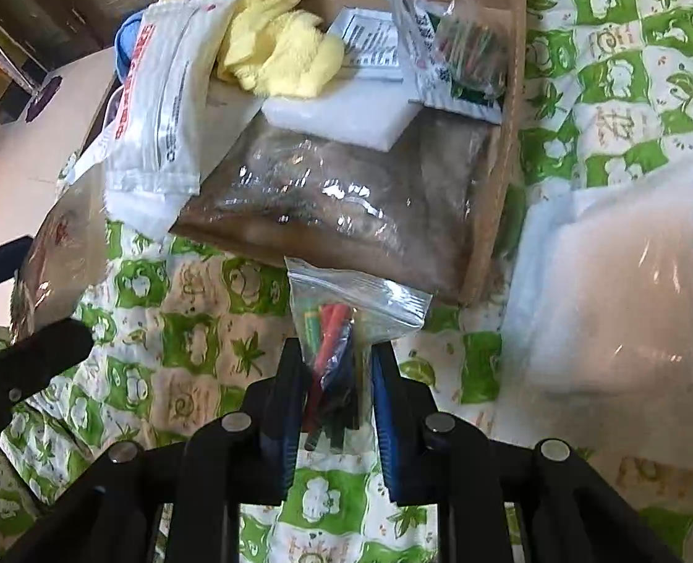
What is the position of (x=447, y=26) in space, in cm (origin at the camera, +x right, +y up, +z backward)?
(5.2, 12.6, -15.5)

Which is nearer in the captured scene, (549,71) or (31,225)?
(549,71)

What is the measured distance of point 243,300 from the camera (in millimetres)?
210

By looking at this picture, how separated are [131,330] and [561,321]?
24.9 centimetres

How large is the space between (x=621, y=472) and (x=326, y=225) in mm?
171

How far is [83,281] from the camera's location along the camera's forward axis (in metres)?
0.10

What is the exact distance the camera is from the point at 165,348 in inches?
8.62

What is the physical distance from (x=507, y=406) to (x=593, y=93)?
6.55 inches

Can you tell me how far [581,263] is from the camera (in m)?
0.14

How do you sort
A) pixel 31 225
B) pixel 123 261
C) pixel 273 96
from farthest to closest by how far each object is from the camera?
pixel 31 225 > pixel 123 261 > pixel 273 96

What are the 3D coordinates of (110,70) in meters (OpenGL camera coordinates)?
(-1.036, 0.901, -1.243)

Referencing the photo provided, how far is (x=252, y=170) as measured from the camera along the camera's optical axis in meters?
0.20

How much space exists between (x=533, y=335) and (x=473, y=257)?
0.04 metres

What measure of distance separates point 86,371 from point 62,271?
176 millimetres

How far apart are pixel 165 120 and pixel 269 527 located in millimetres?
227

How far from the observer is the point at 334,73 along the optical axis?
0.16 meters

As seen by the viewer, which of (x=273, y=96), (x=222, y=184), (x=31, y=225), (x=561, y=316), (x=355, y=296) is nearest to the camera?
(x=355, y=296)

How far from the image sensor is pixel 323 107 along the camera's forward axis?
0.16 meters

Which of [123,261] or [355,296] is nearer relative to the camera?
[355,296]

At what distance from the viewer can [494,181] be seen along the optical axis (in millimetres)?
156

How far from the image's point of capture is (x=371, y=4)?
0.21m

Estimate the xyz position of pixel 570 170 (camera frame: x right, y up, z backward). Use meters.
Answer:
(0.118, 0.056, -0.169)

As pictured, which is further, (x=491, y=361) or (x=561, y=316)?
(x=491, y=361)
